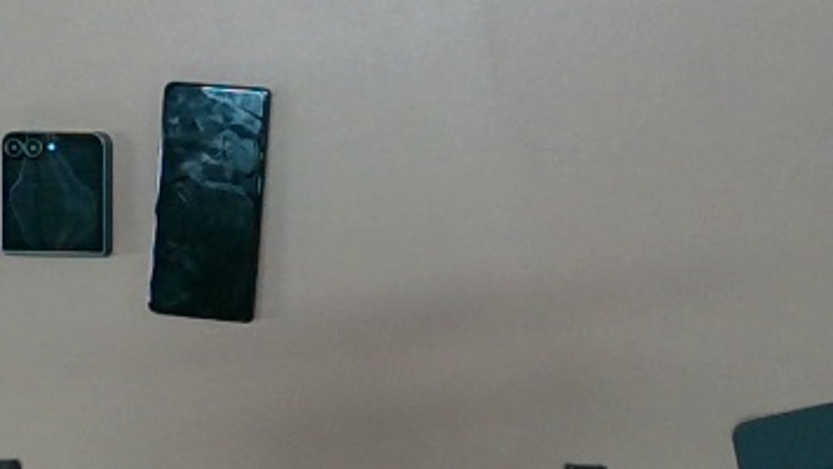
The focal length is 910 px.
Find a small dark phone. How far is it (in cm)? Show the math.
Pixel: (207, 247)
Opposite edges: (201, 318), (218, 84)
Apparent span = sqrt((218 - 201)**2 + (318 - 84)**2) = 235 px
Physical span ~ 15.8 cm
Depth = focal length * physical span / apparent span = 910 * 15.8 / 235 = 61.2 cm
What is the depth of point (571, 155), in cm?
59.8
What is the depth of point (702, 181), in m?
0.595
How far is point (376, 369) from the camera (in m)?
0.612
